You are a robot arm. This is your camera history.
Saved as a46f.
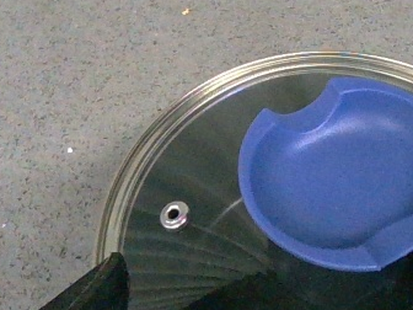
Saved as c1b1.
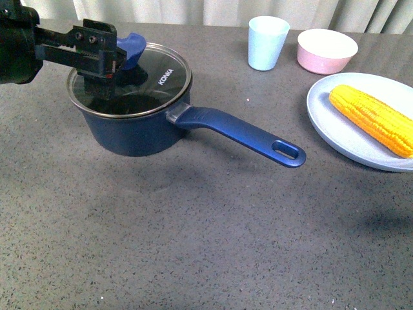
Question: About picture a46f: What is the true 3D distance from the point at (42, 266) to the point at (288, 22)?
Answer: ~9.1 in

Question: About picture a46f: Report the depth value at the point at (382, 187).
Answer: ~5.0 in

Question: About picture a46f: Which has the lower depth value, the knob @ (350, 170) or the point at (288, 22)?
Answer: the knob @ (350, 170)

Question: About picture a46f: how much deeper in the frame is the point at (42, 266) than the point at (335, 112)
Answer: ~5.0 in

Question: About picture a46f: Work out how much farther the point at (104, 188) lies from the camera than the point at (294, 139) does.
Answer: ~6.0 in

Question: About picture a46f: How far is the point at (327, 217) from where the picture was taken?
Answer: ~4.9 in

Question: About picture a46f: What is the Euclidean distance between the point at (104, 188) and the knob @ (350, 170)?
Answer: ~7.4 in

